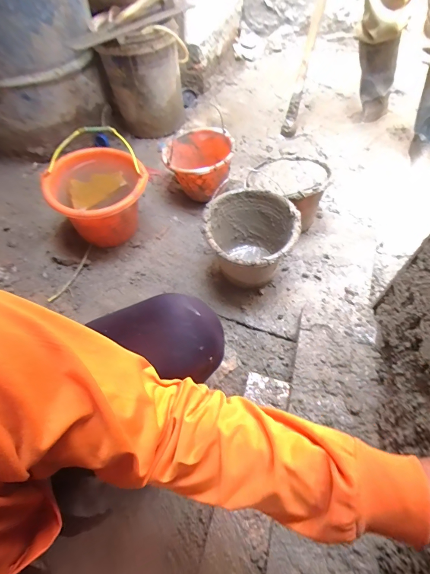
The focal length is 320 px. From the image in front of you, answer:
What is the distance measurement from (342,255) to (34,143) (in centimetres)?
114.6

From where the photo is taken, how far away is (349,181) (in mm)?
1130

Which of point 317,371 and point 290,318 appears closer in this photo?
point 317,371

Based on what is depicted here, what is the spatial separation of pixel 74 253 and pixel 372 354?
914 mm

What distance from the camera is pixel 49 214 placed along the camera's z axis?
1035 millimetres

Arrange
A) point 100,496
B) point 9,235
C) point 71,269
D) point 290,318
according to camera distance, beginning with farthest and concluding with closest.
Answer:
point 9,235, point 71,269, point 290,318, point 100,496

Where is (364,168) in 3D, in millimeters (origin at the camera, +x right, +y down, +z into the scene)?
(549, -436, 1162)

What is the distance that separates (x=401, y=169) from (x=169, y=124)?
3.019 ft

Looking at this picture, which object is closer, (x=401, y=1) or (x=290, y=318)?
(x=290, y=318)

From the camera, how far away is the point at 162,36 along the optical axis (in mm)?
1023

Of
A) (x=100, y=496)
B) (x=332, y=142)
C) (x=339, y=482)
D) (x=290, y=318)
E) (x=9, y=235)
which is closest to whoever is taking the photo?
(x=339, y=482)

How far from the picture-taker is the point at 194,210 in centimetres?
112.3

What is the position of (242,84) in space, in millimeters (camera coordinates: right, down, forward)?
(138, -1001, 1561)

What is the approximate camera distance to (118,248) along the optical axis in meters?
0.976

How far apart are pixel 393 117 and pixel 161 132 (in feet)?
3.218

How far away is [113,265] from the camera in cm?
93.8

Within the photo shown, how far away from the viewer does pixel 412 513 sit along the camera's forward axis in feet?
0.626

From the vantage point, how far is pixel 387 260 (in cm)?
96.6

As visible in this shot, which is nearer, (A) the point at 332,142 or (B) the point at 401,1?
(B) the point at 401,1

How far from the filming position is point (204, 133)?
105.9cm

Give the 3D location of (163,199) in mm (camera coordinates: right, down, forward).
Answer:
(-186, -314, 1140)

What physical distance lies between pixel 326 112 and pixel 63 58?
1.042 m

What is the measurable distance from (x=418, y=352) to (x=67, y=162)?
98.5cm
